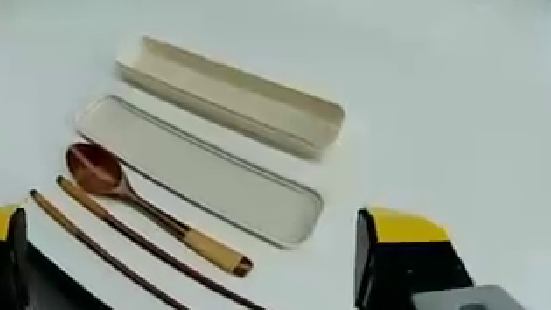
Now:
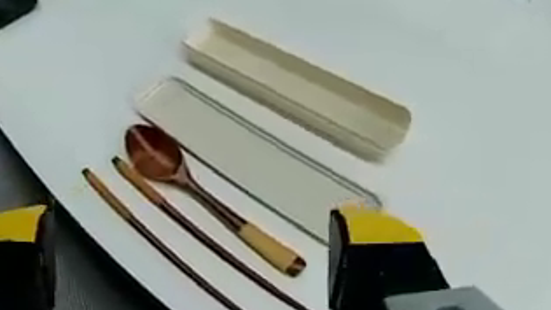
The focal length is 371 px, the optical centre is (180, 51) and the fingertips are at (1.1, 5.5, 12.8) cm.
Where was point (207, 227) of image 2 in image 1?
[151, 235]
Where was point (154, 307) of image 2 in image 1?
out of view
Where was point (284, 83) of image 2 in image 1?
[217, 92]
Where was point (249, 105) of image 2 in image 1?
[184, 116]
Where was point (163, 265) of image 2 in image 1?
[113, 275]
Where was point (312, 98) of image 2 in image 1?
[246, 105]
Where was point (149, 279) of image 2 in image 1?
[100, 289]
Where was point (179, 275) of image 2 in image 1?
[129, 284]
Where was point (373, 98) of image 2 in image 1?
[306, 99]
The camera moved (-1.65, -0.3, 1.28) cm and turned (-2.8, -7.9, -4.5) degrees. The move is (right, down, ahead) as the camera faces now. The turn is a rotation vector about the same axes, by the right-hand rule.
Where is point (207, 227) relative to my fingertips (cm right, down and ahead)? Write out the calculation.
Match in image 1: (151, 235)
Lens distortion: too large to triangulate
Depth ≈ 26.3 cm
Right of the camera ≈ 2.0 cm
Down from the camera ≈ 13.5 cm
From the fingertips = (right, down, depth) - fingertips = (2.0, 13.5, 26.3) - (1.1, 5.5, 12.8) = (0.9, 8.0, 13.5) cm
Between the fingers? no
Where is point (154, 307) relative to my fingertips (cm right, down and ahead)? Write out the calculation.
Match in image 1: out of view, so can't triangulate
Depth ≈ 23.4 cm
Right of the camera ≈ -2.0 cm
Down from the camera ≈ 19.5 cm
From the fingertips = (right, down, depth) - fingertips = (-2.0, 19.5, 23.4) - (1.1, 5.5, 12.8) = (-3.1, 14.0, 10.6) cm
Between the fingers? no
